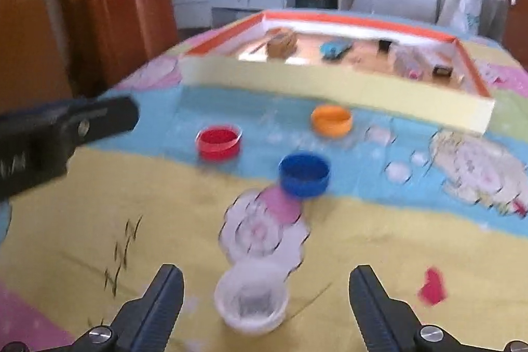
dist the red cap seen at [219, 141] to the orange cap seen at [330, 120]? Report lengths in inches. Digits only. 3.4
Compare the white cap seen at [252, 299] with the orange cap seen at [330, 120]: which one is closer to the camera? white cap
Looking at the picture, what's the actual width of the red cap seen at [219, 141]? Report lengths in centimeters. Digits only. 3.1
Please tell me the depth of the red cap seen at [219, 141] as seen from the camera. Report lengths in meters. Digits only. 0.218
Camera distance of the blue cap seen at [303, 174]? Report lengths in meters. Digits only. 0.193
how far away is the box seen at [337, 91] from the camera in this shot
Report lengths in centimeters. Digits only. 26.1
